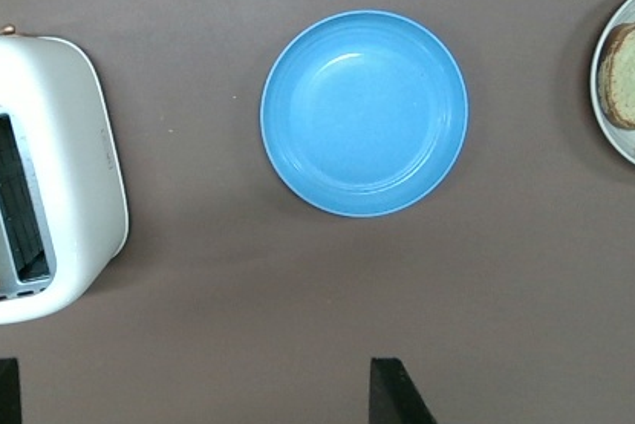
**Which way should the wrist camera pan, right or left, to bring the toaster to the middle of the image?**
left

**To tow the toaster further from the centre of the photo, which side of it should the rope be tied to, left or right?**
left

